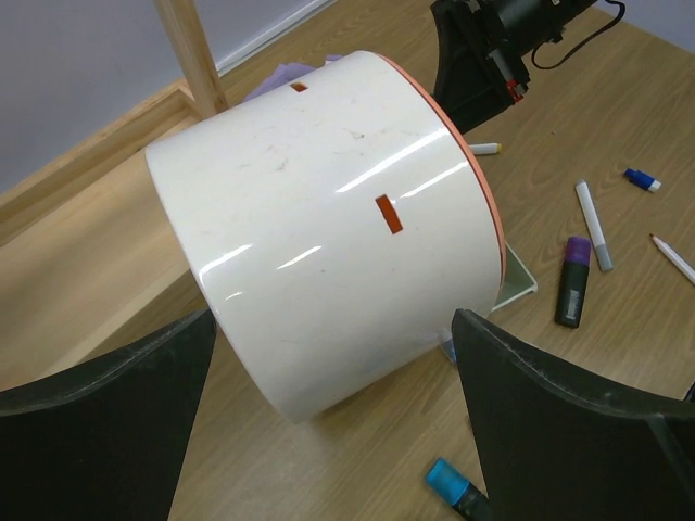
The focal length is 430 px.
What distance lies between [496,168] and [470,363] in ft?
1.539

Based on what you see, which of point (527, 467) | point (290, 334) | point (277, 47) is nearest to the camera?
point (527, 467)

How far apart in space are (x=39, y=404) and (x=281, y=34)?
719 millimetres

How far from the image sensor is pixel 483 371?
0.385ft

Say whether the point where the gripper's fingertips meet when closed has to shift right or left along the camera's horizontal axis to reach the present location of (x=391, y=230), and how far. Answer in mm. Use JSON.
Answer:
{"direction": "right", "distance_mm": 29}

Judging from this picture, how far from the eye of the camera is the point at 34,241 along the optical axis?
1.660 feet

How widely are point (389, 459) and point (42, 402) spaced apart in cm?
37.7

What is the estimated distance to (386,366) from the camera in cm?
28.8

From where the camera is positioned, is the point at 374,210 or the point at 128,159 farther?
the point at 128,159

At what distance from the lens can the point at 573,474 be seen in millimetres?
70

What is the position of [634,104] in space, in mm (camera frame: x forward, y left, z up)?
(590, -399, 226)

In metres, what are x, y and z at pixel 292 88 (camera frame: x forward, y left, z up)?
(0.273, 0.037, 0.114)

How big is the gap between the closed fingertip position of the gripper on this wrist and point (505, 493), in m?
0.074

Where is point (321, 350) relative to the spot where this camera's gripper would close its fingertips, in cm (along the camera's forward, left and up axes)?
(9.3, 1.0, -2.9)

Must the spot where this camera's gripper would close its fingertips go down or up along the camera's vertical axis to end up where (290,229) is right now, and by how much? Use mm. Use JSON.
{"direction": "up", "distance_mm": 38}

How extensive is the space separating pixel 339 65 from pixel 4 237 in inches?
18.40

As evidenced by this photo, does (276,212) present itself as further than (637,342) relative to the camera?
No

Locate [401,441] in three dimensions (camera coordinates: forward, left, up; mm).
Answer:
(408, -49, -169)

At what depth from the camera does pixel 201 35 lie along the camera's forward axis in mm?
383

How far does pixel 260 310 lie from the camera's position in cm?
22.3

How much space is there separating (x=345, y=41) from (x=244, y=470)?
1.994 feet

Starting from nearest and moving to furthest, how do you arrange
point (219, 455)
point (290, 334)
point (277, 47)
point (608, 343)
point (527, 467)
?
point (527, 467), point (290, 334), point (219, 455), point (608, 343), point (277, 47)

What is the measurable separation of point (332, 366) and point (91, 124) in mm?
520

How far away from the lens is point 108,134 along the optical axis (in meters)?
0.525

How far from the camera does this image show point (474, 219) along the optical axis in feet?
0.792

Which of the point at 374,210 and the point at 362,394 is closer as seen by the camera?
the point at 374,210

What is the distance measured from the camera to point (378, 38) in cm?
65.9
